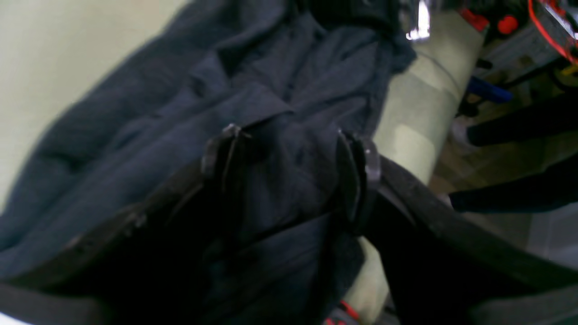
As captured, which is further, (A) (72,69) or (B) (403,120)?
(B) (403,120)

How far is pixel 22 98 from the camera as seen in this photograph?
14.0cm

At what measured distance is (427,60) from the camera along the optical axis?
23.9 cm

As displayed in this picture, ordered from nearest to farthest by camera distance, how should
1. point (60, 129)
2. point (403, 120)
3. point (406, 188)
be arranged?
point (406, 188)
point (60, 129)
point (403, 120)

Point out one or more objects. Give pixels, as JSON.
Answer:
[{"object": "shirt", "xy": [280, 149]}]

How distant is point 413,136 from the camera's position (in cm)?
21.2

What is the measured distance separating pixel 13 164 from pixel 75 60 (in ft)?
0.23

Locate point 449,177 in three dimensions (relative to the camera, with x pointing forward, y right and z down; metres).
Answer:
(1.090, 0.696, 0.054)

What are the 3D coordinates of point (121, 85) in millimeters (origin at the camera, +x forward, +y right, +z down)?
(148, -105, -49)

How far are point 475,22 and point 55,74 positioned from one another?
15.17 inches

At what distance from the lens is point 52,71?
0.15m

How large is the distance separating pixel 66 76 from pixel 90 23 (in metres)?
0.04

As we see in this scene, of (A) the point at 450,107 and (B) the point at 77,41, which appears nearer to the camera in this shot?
(B) the point at 77,41

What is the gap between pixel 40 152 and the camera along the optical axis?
125 mm

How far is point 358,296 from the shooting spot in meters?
0.16

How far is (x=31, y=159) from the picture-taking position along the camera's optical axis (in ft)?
0.41

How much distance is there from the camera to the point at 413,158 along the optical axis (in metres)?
0.21

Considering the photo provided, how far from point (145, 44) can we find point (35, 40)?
2.48 inches
